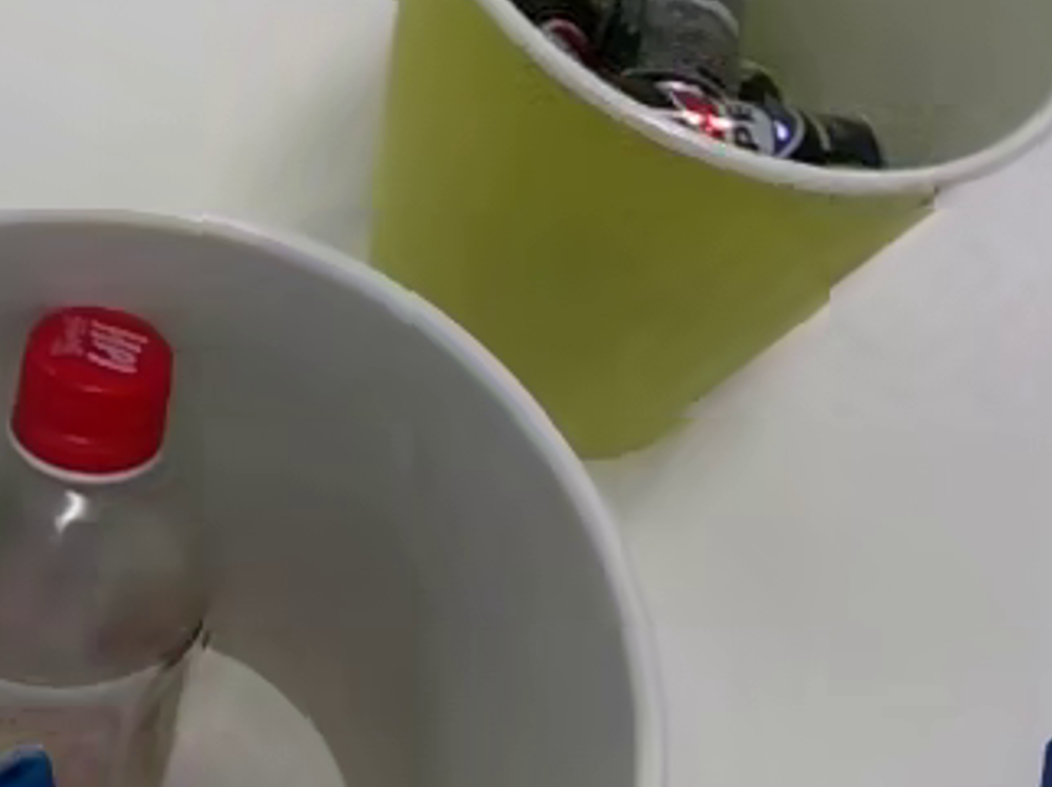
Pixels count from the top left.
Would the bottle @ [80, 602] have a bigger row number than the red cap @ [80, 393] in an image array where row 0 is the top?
Yes.
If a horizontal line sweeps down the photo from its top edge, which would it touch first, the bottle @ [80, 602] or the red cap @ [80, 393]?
The red cap.
